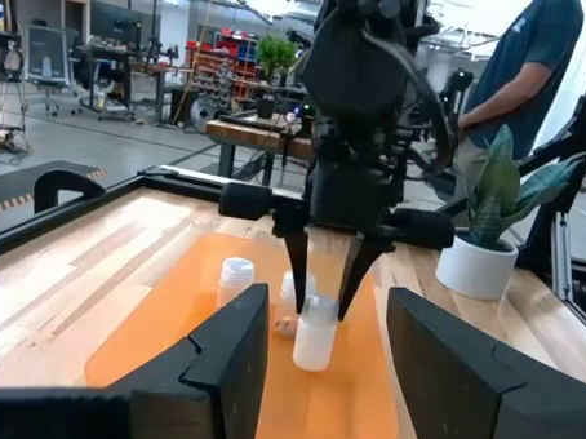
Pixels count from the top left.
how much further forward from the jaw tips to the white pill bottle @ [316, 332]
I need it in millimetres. About 205 millimetres
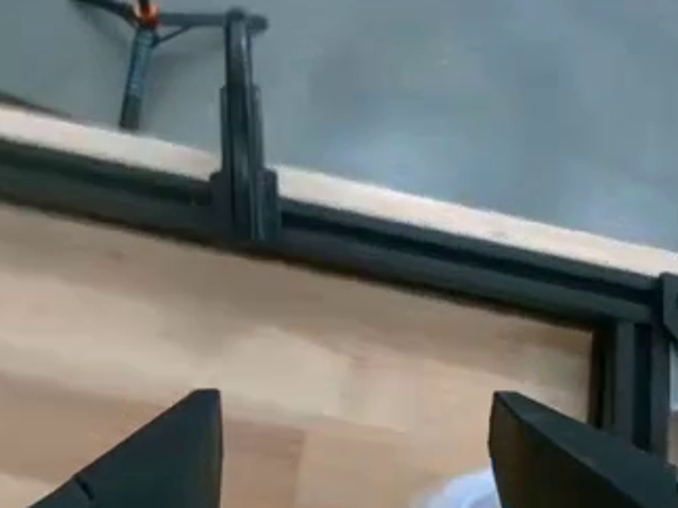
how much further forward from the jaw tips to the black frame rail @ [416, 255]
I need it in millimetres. About 149 millimetres
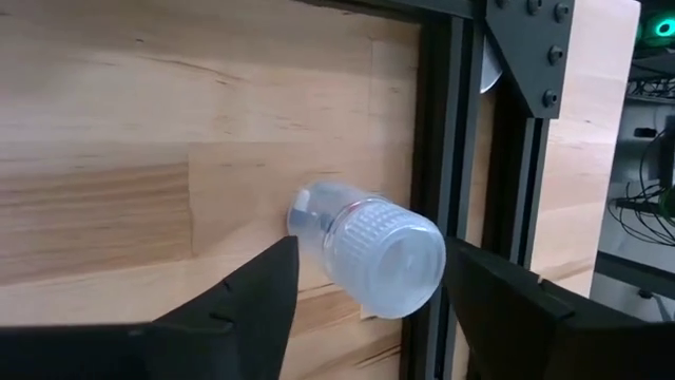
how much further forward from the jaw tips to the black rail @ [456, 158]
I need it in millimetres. About 57 millimetres
